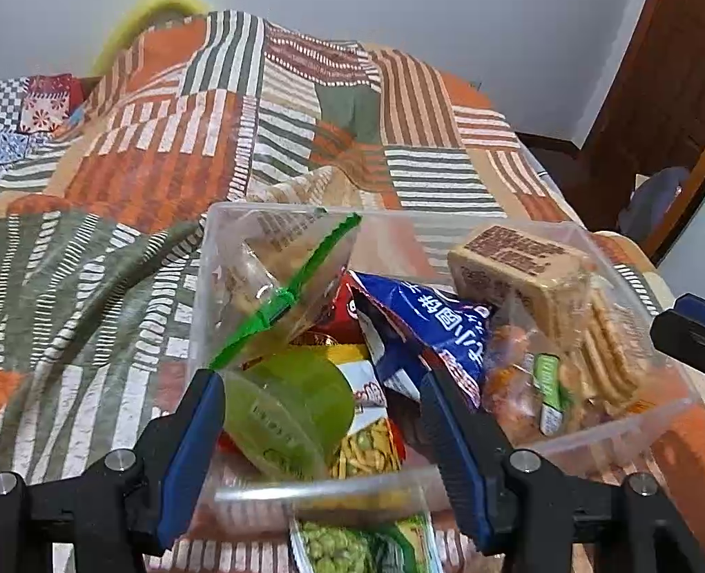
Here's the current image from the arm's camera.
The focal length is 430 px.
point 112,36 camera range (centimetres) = 106
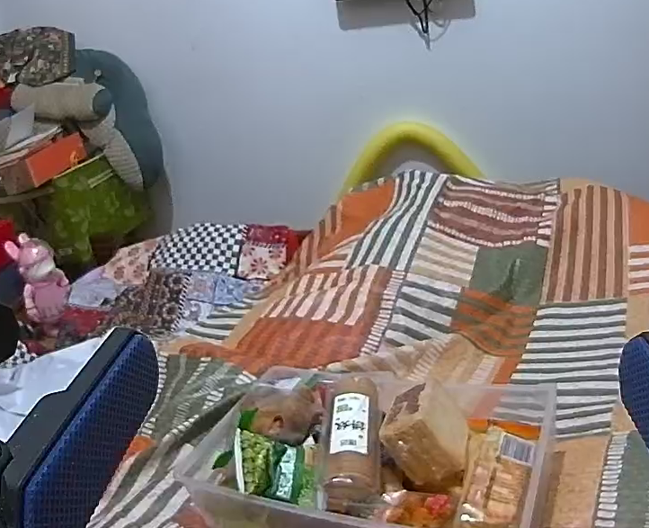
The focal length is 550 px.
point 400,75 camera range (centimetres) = 160
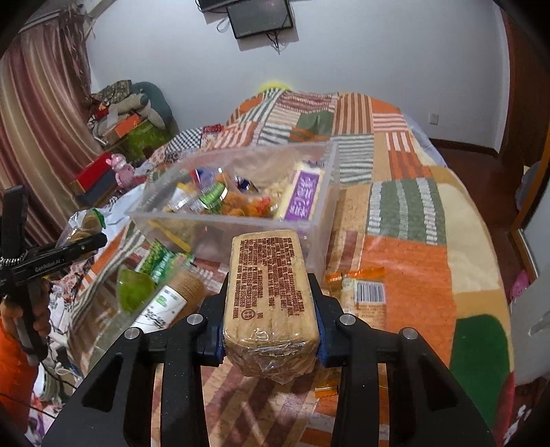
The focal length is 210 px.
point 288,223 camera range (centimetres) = 15
